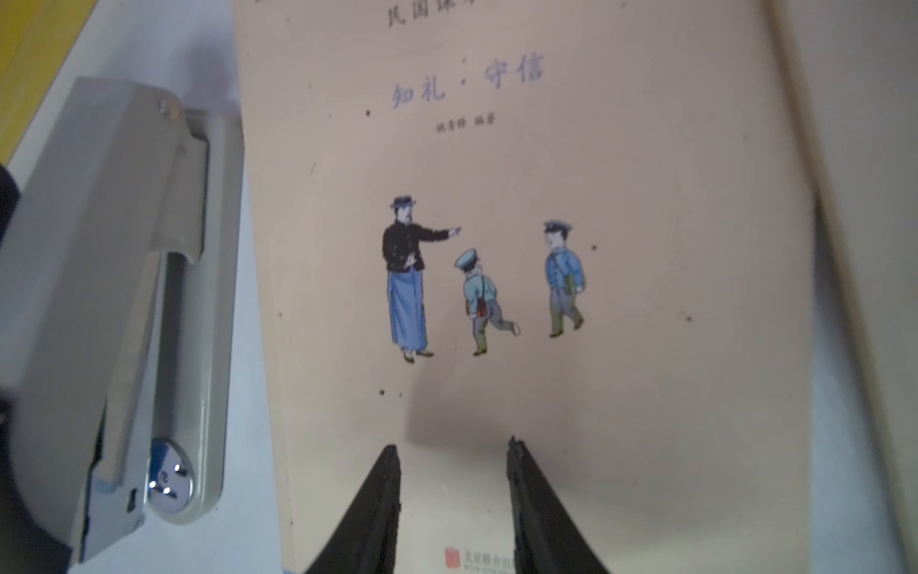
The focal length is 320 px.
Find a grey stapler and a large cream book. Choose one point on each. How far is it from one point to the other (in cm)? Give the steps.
Grey stapler: pixel (119, 244), depth ≈ 9.3 cm
Large cream book: pixel (572, 138), depth ≈ 8.7 cm
Gap across the image ≈ 13.1 cm
Depth gap = 9.3 - 8.7 = 0.6 cm
Distance = sqrt(gap across the image^2 + depth gap^2) = sqrt(13.1^2 + 0.6^2) = 13.1 cm
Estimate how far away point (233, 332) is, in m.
0.122
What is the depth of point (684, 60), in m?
0.078
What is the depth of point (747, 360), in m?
0.079
